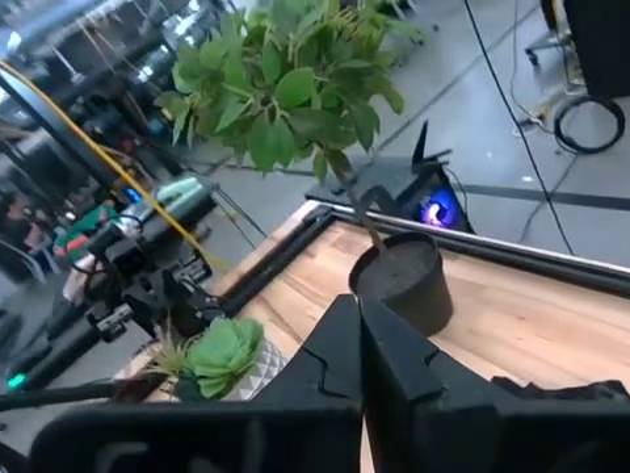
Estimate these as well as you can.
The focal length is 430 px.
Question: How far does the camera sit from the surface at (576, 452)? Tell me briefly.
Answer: Depth: 0.036 metres.

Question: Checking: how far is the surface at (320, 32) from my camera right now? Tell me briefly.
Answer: Around 0.368 metres.

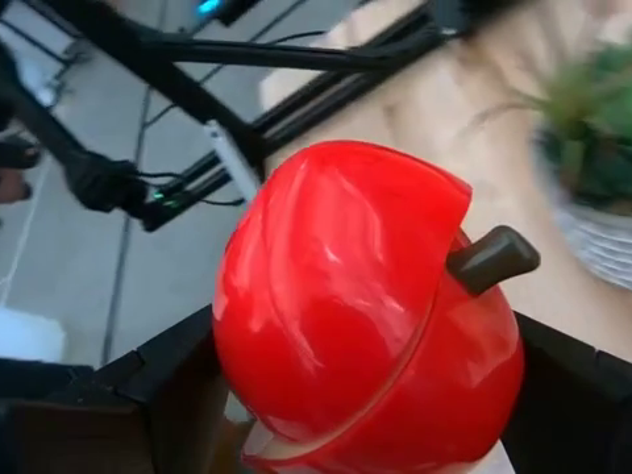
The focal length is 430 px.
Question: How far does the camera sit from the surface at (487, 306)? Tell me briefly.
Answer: Depth: 0.075 metres.

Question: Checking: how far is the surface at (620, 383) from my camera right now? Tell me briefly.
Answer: Around 0.063 metres.

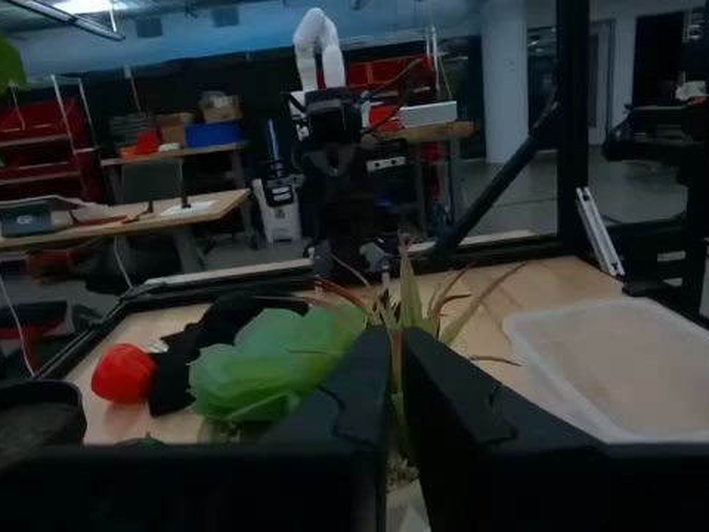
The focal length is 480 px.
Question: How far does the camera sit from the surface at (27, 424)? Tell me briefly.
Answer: Depth: 0.326 metres.

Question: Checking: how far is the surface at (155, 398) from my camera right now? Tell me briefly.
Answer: Around 0.483 metres.

